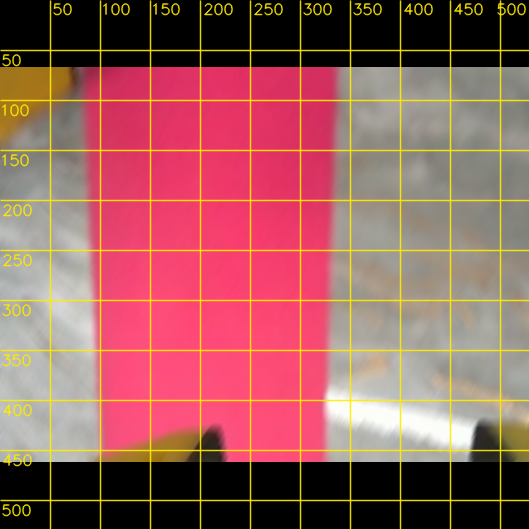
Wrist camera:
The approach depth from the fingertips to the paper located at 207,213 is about 9.7 cm.
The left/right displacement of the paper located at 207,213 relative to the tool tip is 4.1 cm left.
